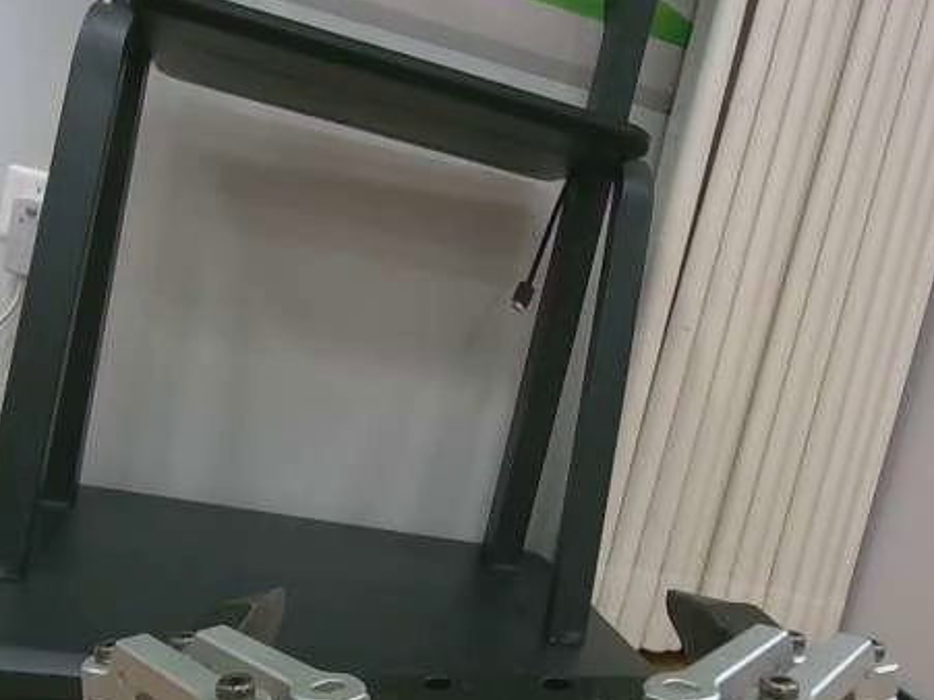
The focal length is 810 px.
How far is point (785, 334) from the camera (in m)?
0.983
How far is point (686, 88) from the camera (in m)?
0.968
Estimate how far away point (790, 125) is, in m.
0.932
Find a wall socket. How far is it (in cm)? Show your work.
Location: (25, 185)
Edges: (7, 269), (29, 168)
Apparent size = sqrt((29 - 7)^2 + (269 - 168)^2) = 103 px
Real size ≈ 12.0 cm
Depth = focal length * real size / apparent size = 810 * 12.0 / 103 = 94.4 cm
